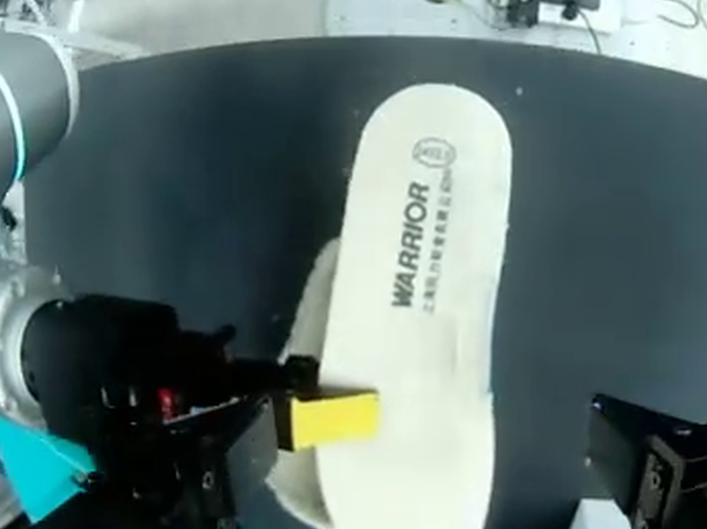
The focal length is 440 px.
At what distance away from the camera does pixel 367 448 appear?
0.619ft

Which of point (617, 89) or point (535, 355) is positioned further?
point (535, 355)

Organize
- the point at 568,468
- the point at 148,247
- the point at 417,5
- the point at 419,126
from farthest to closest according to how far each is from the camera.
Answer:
the point at 417,5
the point at 148,247
the point at 568,468
the point at 419,126

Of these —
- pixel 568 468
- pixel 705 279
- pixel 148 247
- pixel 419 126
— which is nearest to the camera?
pixel 419 126

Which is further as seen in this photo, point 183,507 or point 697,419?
point 697,419

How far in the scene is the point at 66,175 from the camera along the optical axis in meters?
0.473

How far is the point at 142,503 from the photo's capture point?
0.205ft

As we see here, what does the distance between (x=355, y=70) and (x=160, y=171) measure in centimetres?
22.4

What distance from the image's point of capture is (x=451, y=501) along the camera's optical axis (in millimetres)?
182

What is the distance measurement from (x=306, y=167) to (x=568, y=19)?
784 mm

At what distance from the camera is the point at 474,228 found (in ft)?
0.558

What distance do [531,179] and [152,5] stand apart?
1.545 metres

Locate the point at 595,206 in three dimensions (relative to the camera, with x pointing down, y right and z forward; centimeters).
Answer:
(-4.2, 17.1, 27.4)

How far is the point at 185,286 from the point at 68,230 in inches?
9.11

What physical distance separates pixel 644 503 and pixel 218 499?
8.6 cm

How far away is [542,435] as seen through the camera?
1.055ft

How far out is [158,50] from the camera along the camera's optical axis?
1244 mm

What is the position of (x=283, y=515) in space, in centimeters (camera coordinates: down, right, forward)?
(29.5, -9.3, 44.9)

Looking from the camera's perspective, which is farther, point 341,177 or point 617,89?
point 341,177

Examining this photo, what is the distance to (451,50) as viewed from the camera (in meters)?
0.288

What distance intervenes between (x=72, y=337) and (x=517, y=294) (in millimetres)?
290

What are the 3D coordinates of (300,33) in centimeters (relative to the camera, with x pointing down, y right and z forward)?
(-62.1, -16.6, 106.1)

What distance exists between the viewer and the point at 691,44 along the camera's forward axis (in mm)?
718
